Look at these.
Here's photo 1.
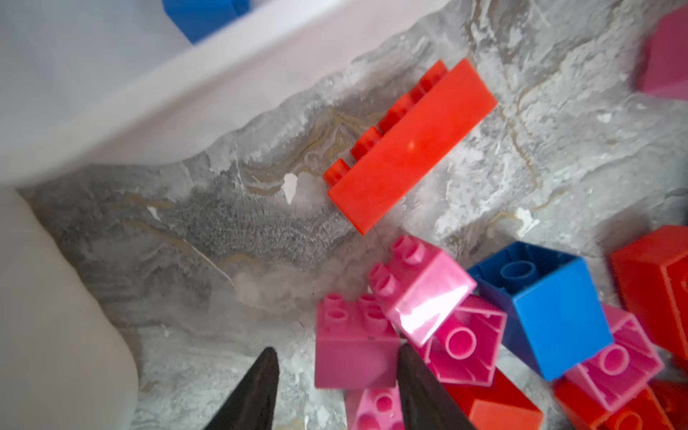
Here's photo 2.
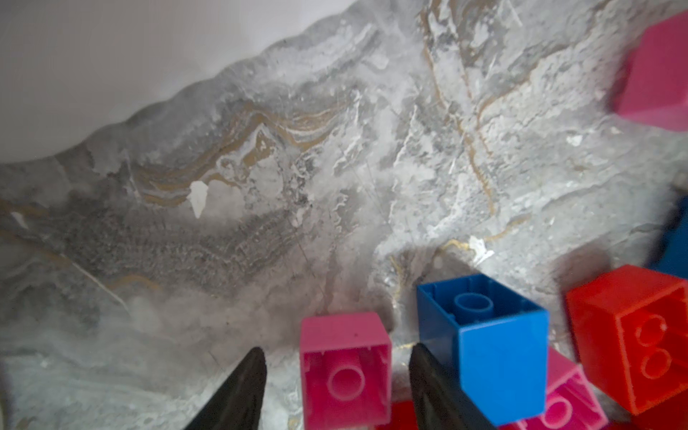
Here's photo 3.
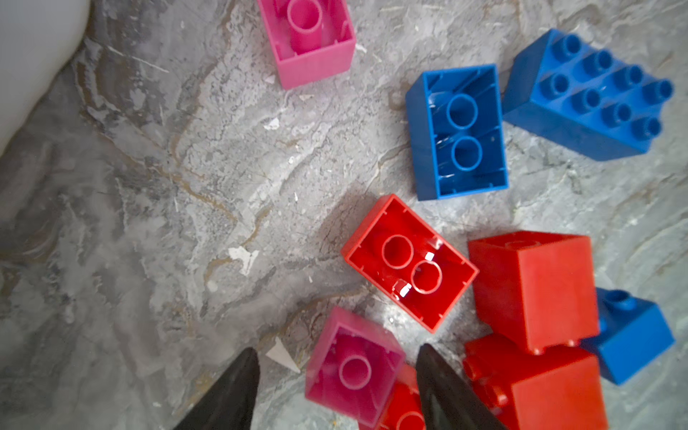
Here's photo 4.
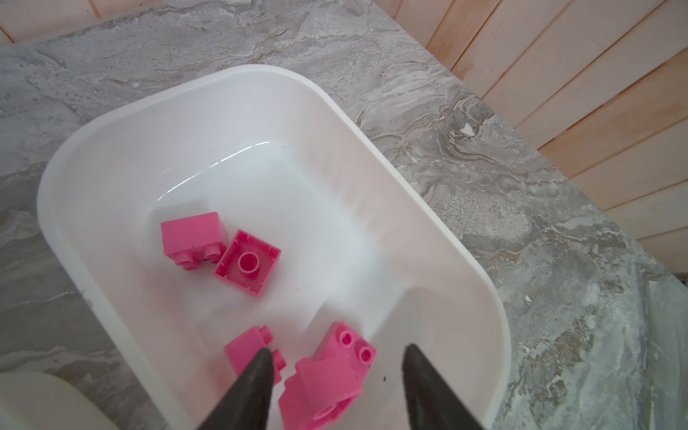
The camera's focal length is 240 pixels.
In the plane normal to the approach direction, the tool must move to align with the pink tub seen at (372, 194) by 29 mm right and 22 mm up.
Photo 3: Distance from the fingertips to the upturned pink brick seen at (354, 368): 14 mm.
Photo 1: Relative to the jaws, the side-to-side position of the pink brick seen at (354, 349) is 7 mm right.
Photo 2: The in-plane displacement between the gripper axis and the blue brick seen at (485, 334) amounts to 49 mm right and 22 mm up.
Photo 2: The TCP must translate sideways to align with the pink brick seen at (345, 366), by 4 mm right.
